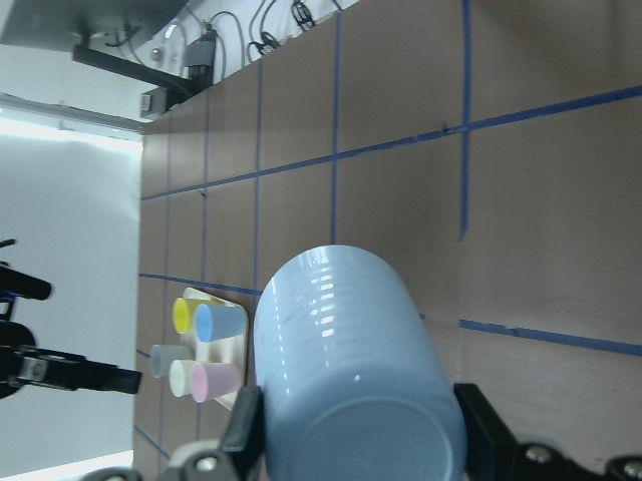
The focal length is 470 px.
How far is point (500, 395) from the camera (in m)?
0.522
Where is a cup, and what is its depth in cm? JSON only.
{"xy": [217, 321], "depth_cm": 90.1}
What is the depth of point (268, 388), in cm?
14.1
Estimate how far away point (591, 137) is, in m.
0.458
